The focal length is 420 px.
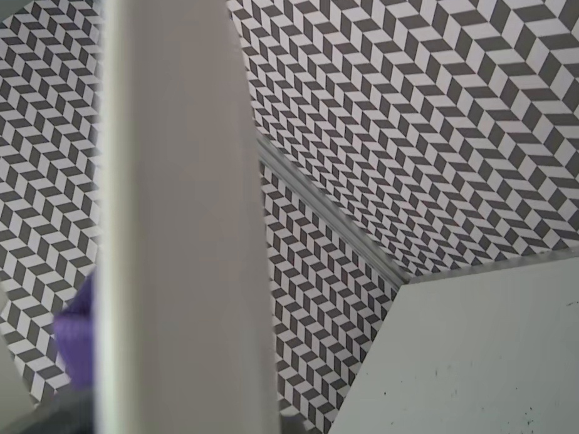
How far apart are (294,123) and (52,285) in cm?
48.2

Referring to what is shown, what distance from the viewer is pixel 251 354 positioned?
82mm

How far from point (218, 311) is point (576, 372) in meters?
0.556

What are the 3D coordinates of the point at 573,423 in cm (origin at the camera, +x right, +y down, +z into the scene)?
(27.6, 19.0, 48.7)

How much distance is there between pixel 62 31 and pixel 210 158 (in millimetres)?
836

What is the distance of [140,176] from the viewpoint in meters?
0.059

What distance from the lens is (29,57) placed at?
2.251ft

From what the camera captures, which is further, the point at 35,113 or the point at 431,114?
the point at 35,113

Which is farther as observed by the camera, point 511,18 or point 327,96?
point 327,96

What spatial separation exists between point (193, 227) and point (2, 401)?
150 millimetres

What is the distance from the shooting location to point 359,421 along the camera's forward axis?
72.3 centimetres

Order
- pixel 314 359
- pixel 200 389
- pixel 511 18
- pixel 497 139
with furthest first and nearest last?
pixel 314 359
pixel 497 139
pixel 511 18
pixel 200 389

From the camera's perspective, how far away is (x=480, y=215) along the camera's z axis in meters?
0.664

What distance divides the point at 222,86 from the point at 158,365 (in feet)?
0.161

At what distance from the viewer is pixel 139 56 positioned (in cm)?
6.0

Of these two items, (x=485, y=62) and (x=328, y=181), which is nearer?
(x=485, y=62)

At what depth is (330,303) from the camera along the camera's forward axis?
84.9 centimetres

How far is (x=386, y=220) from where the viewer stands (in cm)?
79.8

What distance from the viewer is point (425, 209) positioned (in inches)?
28.22

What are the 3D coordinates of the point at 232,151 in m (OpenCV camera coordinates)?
(-0.012, -0.012, 0.083)

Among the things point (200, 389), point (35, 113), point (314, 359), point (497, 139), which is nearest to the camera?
point (200, 389)

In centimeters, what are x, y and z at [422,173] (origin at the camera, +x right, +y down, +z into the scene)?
(19.0, -6.2, 66.2)
